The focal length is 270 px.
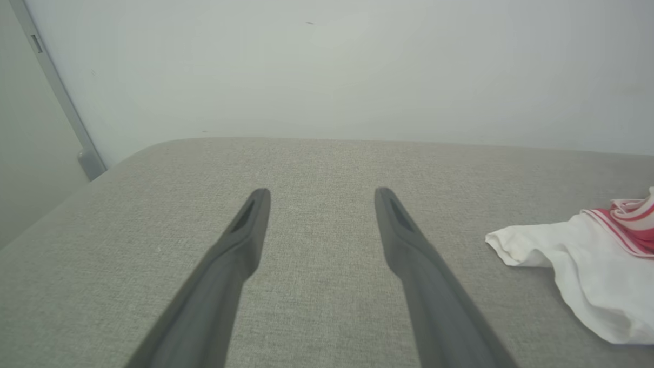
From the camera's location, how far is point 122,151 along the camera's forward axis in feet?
2.322

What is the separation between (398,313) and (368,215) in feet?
0.327

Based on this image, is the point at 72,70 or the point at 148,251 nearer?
the point at 148,251

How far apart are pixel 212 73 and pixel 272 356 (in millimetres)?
564

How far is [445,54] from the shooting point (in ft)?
1.603

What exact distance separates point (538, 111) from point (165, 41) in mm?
785

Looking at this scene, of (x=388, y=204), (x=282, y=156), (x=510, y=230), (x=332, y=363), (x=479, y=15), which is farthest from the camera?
(x=479, y=15)

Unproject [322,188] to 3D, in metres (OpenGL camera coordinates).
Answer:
(-0.006, -0.006, -0.306)

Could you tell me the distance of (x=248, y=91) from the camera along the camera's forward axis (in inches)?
22.56

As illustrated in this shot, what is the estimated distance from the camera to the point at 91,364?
16.8 centimetres

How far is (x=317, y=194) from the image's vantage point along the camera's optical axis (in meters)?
0.297

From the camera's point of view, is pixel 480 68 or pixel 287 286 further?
pixel 480 68

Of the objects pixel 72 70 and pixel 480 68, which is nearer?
pixel 480 68

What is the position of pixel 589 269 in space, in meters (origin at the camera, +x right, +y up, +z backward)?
(0.190, -0.063, -0.181)

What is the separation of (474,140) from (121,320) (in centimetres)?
64.2

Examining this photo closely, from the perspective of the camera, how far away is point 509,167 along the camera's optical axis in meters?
0.341

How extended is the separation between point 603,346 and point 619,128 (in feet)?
2.020

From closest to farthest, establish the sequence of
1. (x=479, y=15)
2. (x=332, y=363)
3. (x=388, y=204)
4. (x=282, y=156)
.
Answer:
1. (x=388, y=204)
2. (x=332, y=363)
3. (x=282, y=156)
4. (x=479, y=15)

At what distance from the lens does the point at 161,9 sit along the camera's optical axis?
50.0cm

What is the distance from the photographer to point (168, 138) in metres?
0.665

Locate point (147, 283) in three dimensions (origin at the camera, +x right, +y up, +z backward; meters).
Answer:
(-0.145, -0.081, -0.214)

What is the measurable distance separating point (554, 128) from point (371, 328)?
62.2cm

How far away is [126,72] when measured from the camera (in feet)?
1.904
